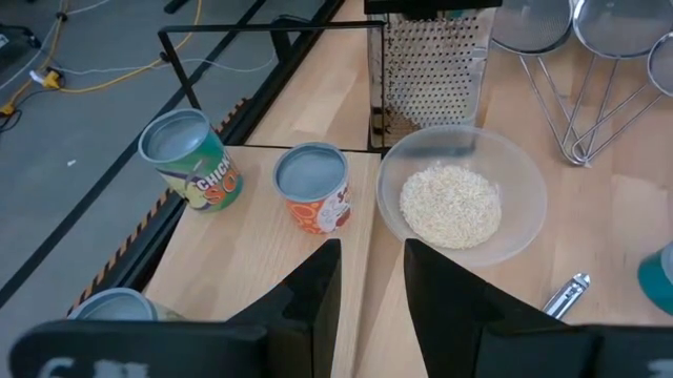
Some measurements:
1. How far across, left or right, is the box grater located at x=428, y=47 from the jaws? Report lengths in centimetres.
6.9 centimetres right.
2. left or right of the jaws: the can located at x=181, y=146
My answer: left.
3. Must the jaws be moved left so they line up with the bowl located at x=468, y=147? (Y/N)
N
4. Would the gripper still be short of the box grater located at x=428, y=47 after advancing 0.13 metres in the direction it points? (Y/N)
Y
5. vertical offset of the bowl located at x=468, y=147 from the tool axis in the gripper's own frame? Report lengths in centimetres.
It's 2.6 centimetres down.
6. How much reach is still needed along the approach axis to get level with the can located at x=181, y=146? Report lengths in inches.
8.1 inches.
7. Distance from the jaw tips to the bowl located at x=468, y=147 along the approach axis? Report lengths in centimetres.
27.5 centimetres more.
